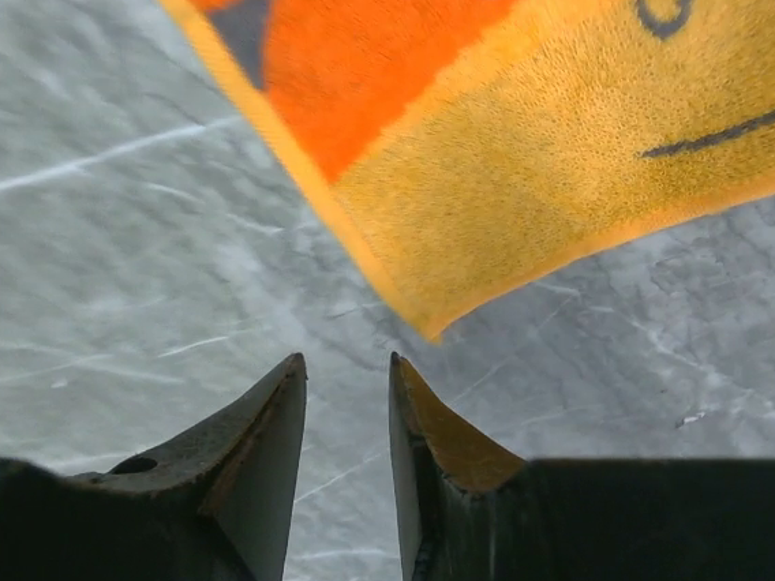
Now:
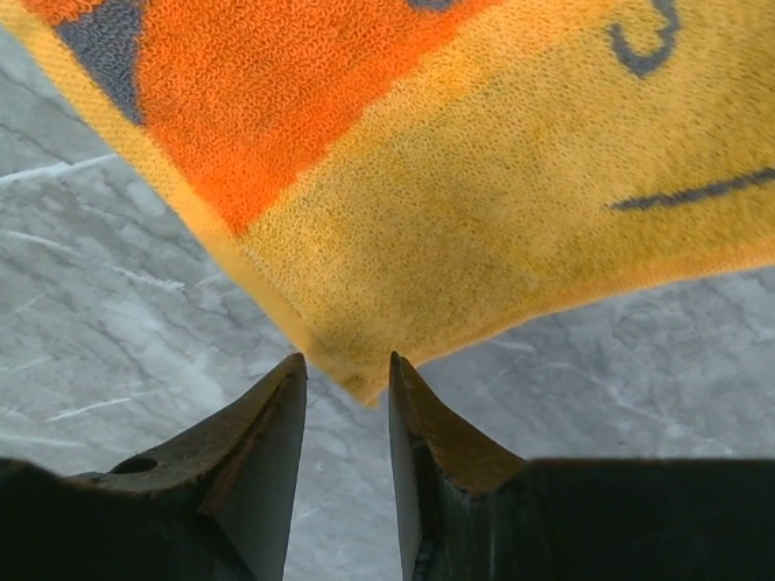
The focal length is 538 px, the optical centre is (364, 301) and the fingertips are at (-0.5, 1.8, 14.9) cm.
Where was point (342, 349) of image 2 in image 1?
[412, 287]
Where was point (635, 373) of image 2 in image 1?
[673, 318]
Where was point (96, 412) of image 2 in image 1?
[199, 349]
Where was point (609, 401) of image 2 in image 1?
[650, 347]
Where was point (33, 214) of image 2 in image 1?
[169, 169]
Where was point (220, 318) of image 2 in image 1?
[309, 260]
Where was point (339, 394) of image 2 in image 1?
[406, 335]
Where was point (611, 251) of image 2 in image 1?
[645, 194]
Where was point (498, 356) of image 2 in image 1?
[547, 299]
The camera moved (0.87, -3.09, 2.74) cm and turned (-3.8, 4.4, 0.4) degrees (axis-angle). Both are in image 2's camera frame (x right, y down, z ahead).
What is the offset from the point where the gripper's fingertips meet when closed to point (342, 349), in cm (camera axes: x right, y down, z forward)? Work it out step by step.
Same point in image 1: (412, 287)
Lens distortion: small
Without the rotation = (412, 287) rotated by (3.8, -4.4, -0.4) degrees = (370, 251)
Disparity in y = 251 - 349 = -98 px
Pixels from centre = 251 - 301 = -50 px
Depth = (focal length · move down - pixels from centre · move ahead) / disparity = (538 · (-3.09) - (-50) · 2.74) / (-98) = (-1662.42 - (-137)) / (-98) = -1525.42 / (-98) = 15.6 cm
Right of the camera = (x - centre x) · depth / focal length = (342 - 364) · 15.6 / 538 = -0.6 cm
Down from the camera = (y - centre y) · depth / focal length = (349 - 301) · 15.6 / 538 = 1.4 cm
Offset = (right, down, depth) - fingertips = (-0.6, 1.4, 15.6) - (-0.5, 1.8, 14.9) = (-0.1, -0.4, 0.7) cm
If I closed now, would that point be between the fingertips? maybe
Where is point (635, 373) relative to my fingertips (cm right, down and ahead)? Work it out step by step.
Same point in image 1: (673, 318)
Lens distortion: small
Without the rotation = (673, 318) rotated by (3.8, -4.4, -0.4) degrees = (620, 280)
Disparity in y = 280 - 373 = -93 px
Pixels from centre = 280 - 301 = -21 px
Depth = (focal length · move down - pixels from centre · move ahead) / disparity = (538 · (-3.09) - (-21) · 2.74) / (-93) = (-1662.42 - (-57.54)) / (-93) = -1604.88 / (-93) = 17.3 cm
Right of the camera = (x - centre x) · depth / focal length = (635 - 364) · 17.3 / 538 = 8.7 cm
Down from the camera = (y - centre y) · depth / focal length = (373 - 301) · 17.3 / 538 = 2.3 cm
Offset = (right, down, depth) - fingertips = (8.7, 2.3, 17.3) - (-0.5, 1.8, 14.9) = (9.2, 0.5, 2.4) cm
If I closed now, would that point be between the fingertips? no
